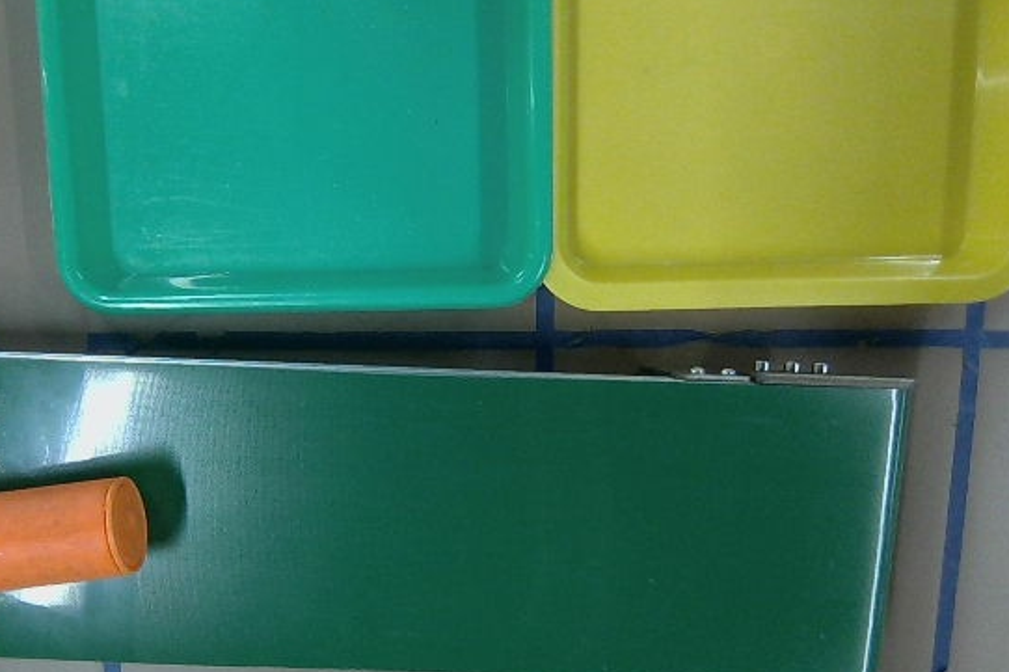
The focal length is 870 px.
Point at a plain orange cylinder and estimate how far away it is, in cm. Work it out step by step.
Position in the image: (73, 531)
Endpoints: (34, 487), (47, 583)
Apparent span = √((47 − 34)² + (583 − 487)²) = 97 px
True span ≈ 4.4 cm
Depth = focal length × true span ÷ apparent span = 870 × 4.4 ÷ 97 = 39.5 cm
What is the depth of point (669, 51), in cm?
44.8
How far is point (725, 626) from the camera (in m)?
0.424
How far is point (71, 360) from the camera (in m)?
0.403
